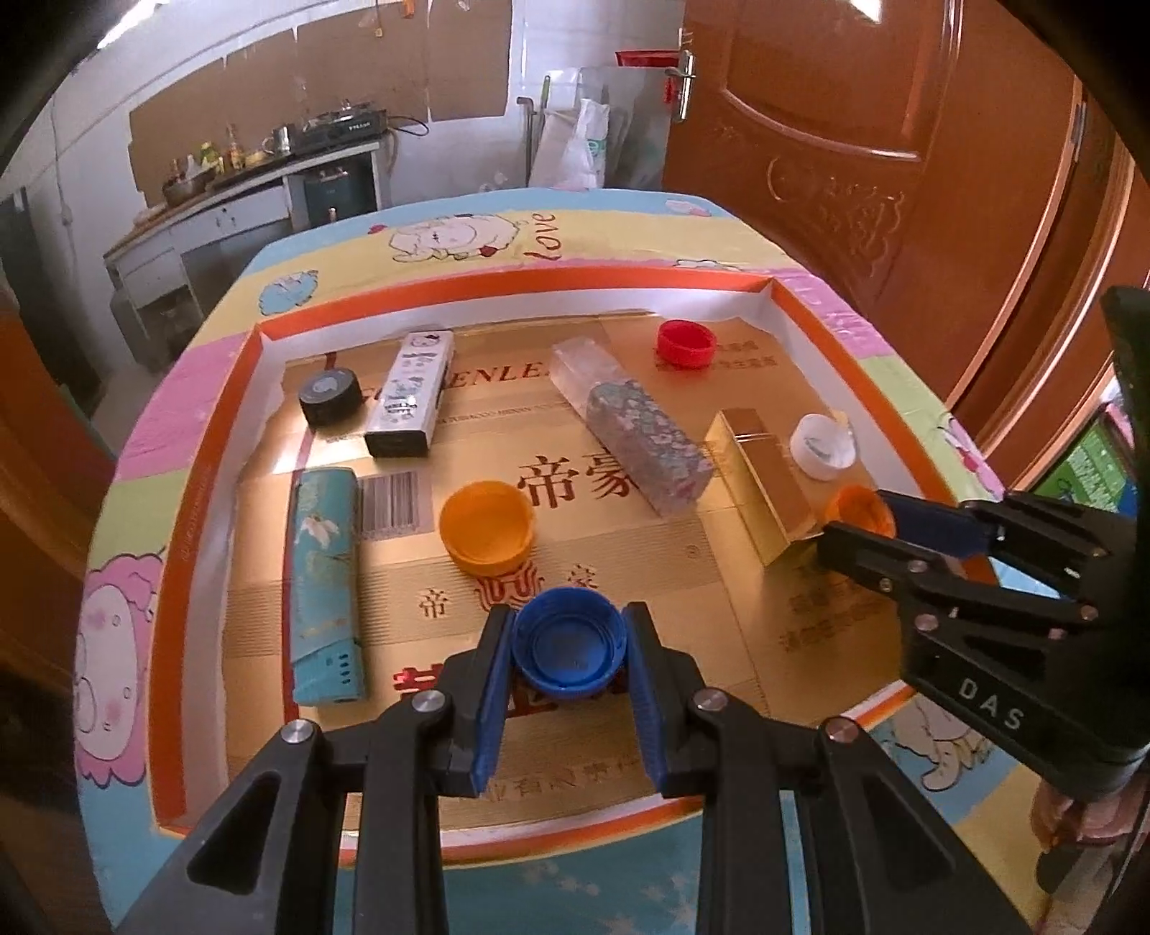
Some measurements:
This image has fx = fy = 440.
Loading items starting from the right side of the image, is the blue bottle cap at pixel <567, 646> loaded before or after the white cap at pixel <824, 447>?
After
Flicking between left and right images of a stereo camera here, which would appear to jump more: the red cap at pixel <686, 342> or the yellow-orange cap at pixel <484, 527>?
The yellow-orange cap
Starting at the middle of the photo, does the path to the shallow orange-rimmed tray at pixel <202, 518> head towards or away from the left border?
Towards
